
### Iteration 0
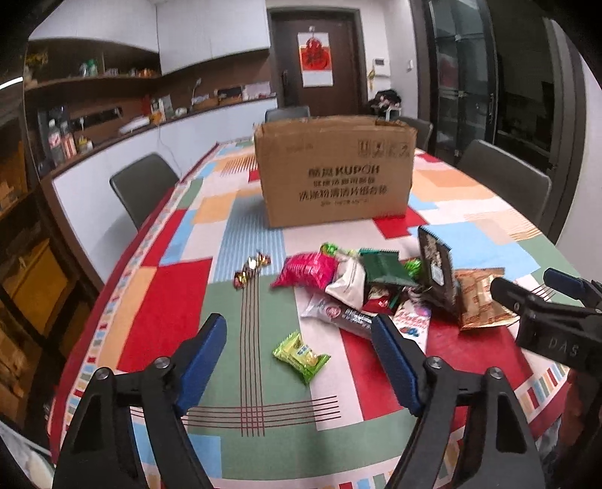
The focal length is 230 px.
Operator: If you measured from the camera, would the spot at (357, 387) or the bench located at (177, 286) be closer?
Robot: The spot at (357, 387).
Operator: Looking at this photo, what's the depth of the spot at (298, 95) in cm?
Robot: 203.1 cm.
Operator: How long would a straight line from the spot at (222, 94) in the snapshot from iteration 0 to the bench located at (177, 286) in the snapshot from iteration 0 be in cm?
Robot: 221.7 cm.
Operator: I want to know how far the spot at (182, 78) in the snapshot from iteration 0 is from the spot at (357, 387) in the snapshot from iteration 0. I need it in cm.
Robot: 261.7 cm.

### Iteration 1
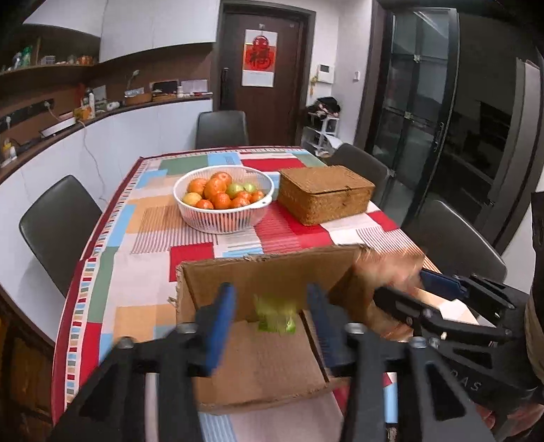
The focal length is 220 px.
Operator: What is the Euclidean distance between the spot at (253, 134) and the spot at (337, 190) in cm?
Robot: 199.9 cm.
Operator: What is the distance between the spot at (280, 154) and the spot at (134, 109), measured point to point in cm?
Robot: 134.6 cm.
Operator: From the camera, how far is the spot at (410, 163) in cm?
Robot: 134.2 cm.
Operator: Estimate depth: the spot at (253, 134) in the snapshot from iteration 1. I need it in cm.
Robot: 227.0 cm.
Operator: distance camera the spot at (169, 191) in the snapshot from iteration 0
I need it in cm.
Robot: 56.3 cm.

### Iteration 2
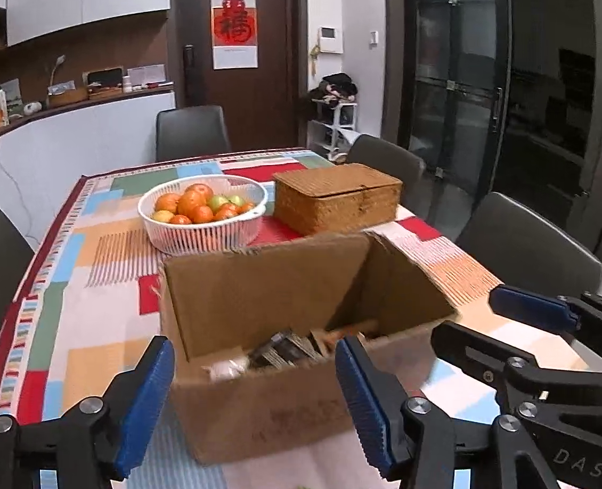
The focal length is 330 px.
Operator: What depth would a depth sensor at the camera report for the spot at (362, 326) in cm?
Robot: 37.2 cm.
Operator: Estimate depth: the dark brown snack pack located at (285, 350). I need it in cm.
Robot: 34.6 cm.
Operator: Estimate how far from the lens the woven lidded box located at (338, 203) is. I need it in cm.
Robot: 60.9 cm.
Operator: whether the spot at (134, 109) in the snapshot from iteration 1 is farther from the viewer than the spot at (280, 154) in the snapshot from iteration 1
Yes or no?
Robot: Yes.
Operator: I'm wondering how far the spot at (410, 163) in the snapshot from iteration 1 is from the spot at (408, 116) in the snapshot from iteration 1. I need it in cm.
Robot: 37.0 cm.
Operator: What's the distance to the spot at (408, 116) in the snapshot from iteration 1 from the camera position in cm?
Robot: 124.7 cm.
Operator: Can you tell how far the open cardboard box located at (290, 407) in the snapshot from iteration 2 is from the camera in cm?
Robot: 22.1 cm.
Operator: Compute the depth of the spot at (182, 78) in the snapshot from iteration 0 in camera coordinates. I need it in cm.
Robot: 156.2 cm.
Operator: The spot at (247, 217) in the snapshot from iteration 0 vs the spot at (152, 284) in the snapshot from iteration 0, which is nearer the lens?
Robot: The spot at (152, 284) in the snapshot from iteration 0.
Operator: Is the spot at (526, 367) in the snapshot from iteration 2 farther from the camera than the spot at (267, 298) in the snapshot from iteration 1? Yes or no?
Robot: No.
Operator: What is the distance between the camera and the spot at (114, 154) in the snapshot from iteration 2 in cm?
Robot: 164.3 cm.
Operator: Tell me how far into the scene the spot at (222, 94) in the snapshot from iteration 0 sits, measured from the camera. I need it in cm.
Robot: 172.6 cm.
